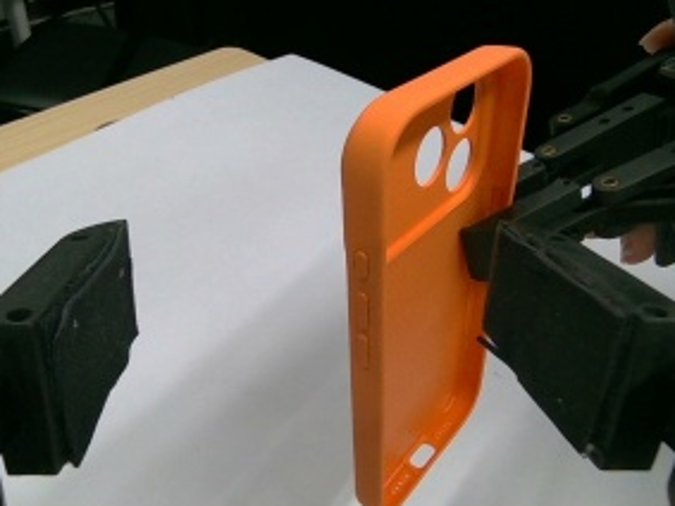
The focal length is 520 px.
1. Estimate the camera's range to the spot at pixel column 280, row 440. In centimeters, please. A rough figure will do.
27 cm
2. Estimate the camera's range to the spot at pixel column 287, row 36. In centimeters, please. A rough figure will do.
119 cm
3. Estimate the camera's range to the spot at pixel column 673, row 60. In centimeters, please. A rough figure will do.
20 cm
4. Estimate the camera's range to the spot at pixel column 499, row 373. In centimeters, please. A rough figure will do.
33 cm
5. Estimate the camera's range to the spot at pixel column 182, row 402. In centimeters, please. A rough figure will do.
27 cm
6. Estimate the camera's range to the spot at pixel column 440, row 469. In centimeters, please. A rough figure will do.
27 cm
